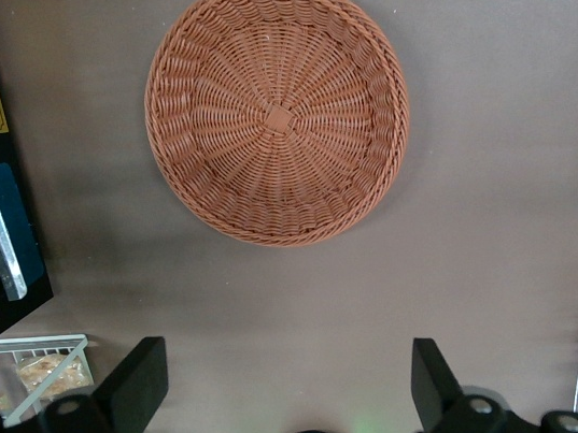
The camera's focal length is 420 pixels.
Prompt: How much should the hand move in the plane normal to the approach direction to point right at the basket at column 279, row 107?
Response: 3.9 cm left; 11.8 cm up

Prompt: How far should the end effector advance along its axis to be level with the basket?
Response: roughly 35.8 cm

